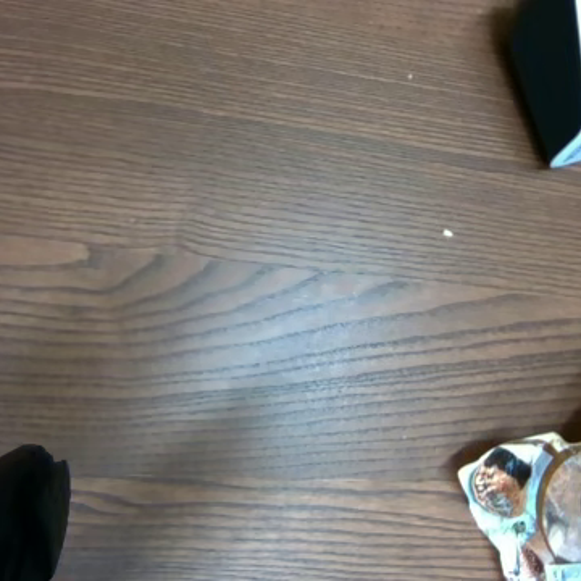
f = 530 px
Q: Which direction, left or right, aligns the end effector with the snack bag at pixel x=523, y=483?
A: right
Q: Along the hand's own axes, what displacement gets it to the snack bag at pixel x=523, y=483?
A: right: 12.3 cm; down: 15.6 cm; forward: 14.8 cm
